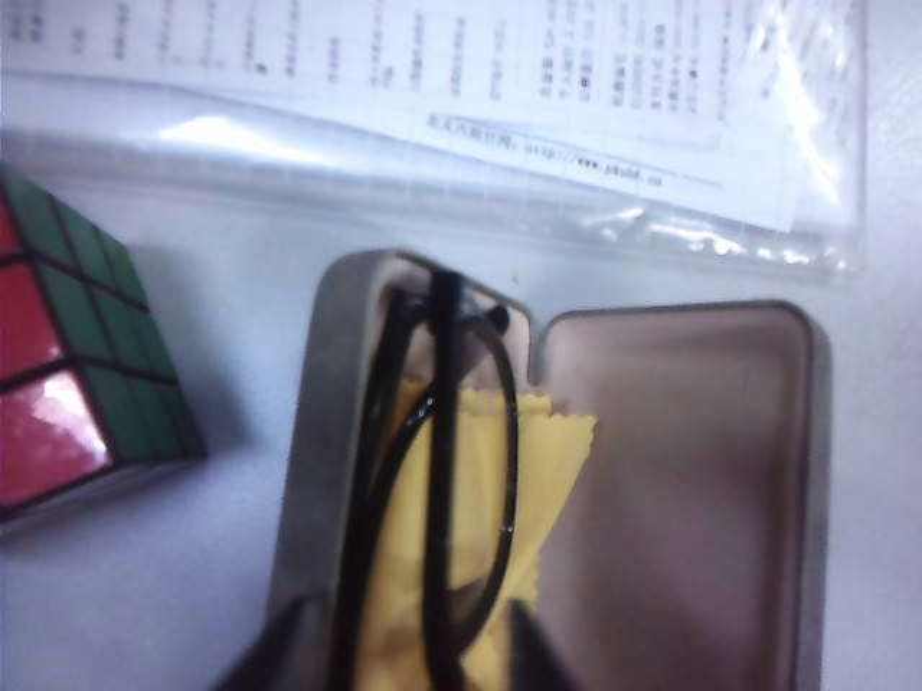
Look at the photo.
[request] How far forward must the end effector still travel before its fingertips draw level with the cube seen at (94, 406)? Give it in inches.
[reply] 1 inch or so.
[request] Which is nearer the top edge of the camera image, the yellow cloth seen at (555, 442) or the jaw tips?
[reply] The yellow cloth seen at (555, 442) is nearer the top of the camera image than the jaw tips.
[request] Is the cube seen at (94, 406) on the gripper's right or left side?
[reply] Left, I think.
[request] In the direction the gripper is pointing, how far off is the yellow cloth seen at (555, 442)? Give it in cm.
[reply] Estimated 5 centimeters.
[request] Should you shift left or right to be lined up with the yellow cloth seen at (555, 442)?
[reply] Right!
